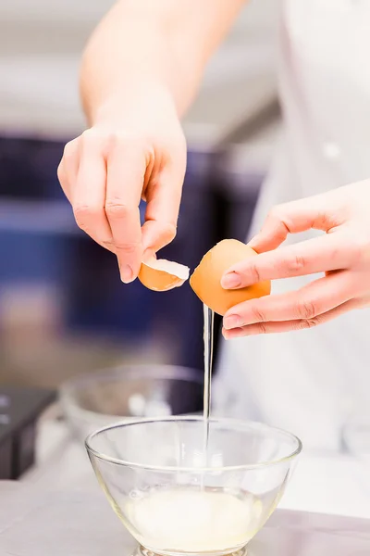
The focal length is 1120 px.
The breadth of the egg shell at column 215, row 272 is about 4.5 cm.
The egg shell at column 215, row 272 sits 65.9 cm from the camera.
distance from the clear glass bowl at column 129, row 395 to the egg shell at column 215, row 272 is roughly 29.2 cm
